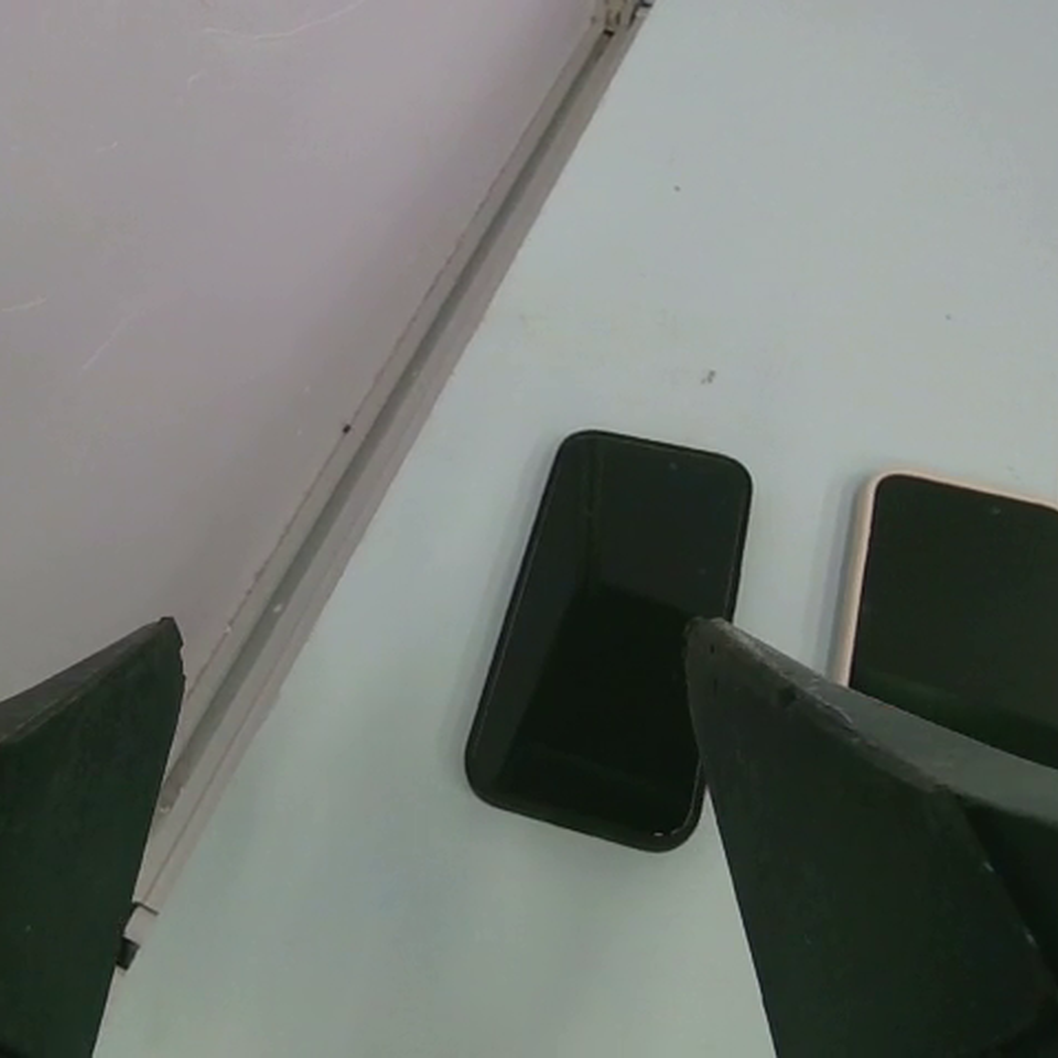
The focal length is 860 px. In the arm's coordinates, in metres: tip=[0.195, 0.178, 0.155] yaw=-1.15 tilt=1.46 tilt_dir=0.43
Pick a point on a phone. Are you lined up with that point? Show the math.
Phone: at (583, 748)
Going straight down, the gripper lands at: (480, 840)
Gap right in the picture: about 0.033 m
Gap up in the picture: about 0.026 m
Picture right, in the arm's axes = (cos(yaw), sin(yaw)) = (cos(-1.15), sin(-1.15)) = (0.408, -0.913)
Picture up, in the arm's axes = (-sin(yaw), cos(yaw)) = (0.913, 0.408)
Move = gap right * picture right + gap up * picture up = 0.033 * (0.408, -0.913) + 0.026 * (0.913, 0.408) = (0.037, -0.020) m
New position = tip + move = (0.195, 0.178) + (0.037, -0.020) = (0.232, 0.158) m
Distance to move = sqrt(0.037^2 + (-0.020)^2) = 0.042 m
Lined up (within 0.02 m)? 0.042 >= 0.02, so no
